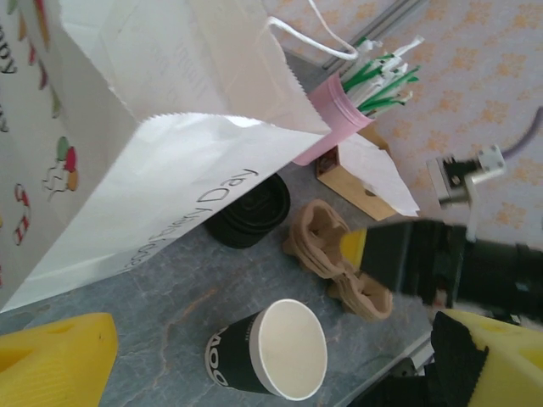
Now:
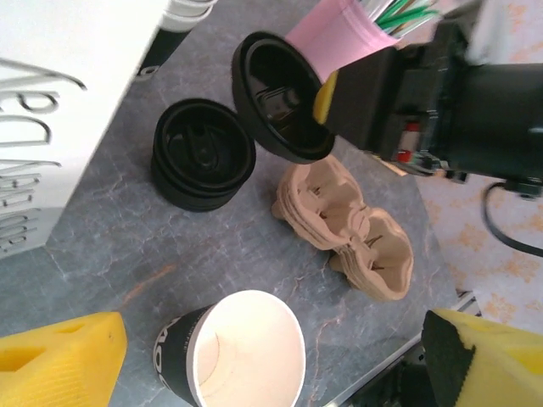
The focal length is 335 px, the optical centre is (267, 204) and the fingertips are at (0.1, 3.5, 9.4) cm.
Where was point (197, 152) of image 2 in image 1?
[244, 200]
